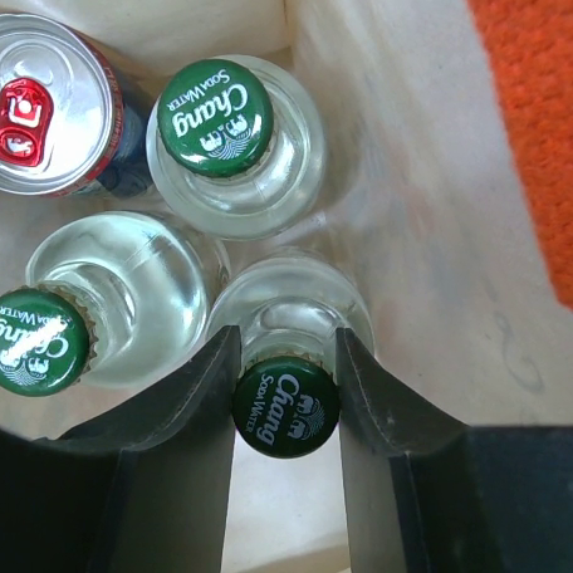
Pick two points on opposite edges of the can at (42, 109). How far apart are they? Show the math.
Real span: about 4.9 cm
Opposite edges: (40, 194), (46, 19)
Apparent span = sqrt((46 - 40)^2 + (194 - 19)^2) = 175 px
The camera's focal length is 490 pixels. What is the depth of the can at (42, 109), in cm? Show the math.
Depth = focal length * real span / apparent span = 490 * 4.9 / 175 = 13.7 cm
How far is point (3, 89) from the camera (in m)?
0.142
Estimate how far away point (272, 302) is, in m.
0.151
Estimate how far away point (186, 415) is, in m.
0.080
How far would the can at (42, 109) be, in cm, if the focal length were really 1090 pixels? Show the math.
Depth = focal length * real span / apparent span = 1090 * 4.9 / 175 = 30.5 cm
